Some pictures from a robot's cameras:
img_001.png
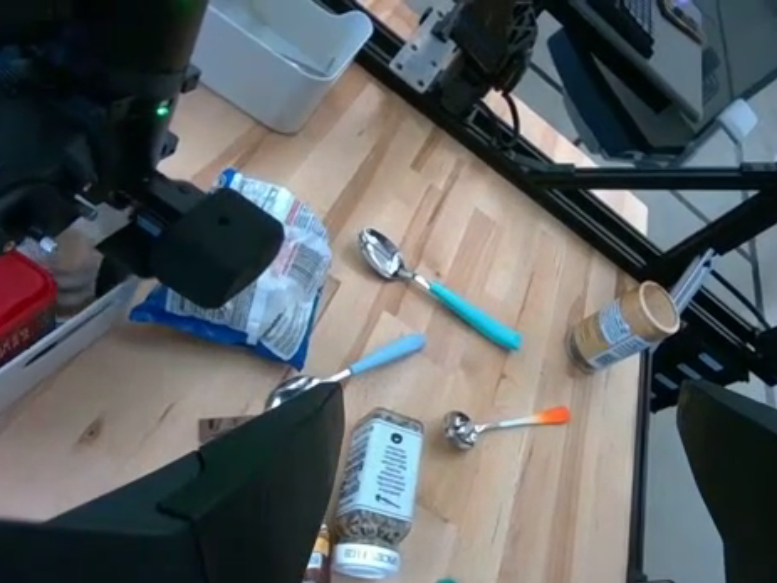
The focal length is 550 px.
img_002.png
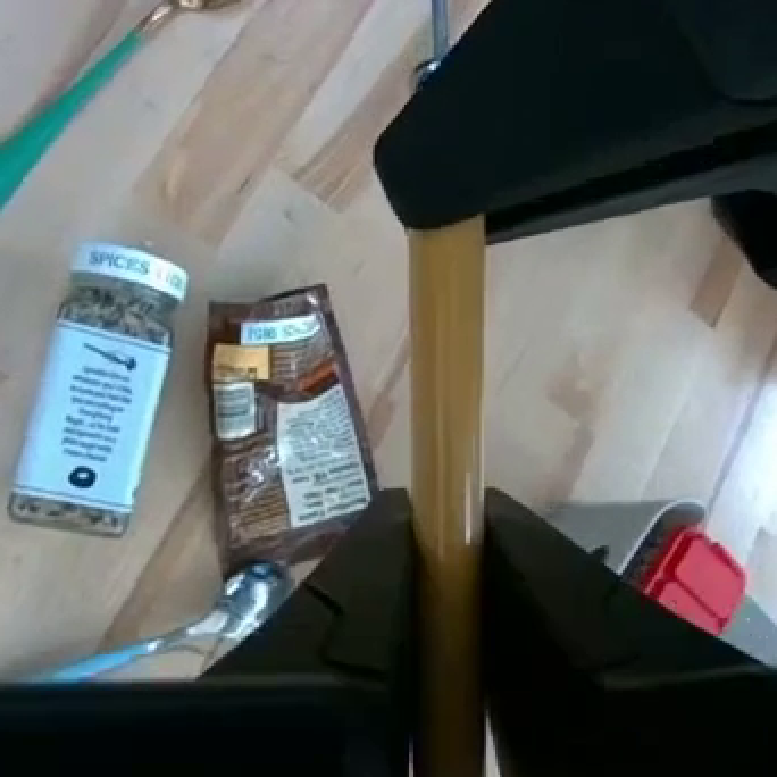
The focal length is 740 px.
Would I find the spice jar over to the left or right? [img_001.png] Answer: Right.
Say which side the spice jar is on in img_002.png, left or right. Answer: Left.
